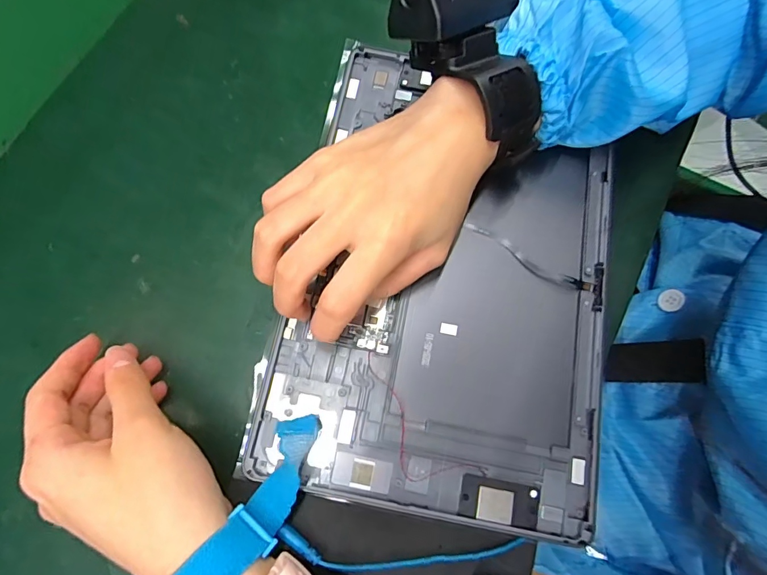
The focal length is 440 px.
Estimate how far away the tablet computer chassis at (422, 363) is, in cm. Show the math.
Endpoints: (403, 53), (318, 496)
Physical span ≈ 25.0 cm
Span in pixels = √((403 − 318)² + (496 − 53)²) = 451 px
Distance from the camera = focal length × physical span / span in pixels = 440 × 25.0 / 451 = 24.4 cm
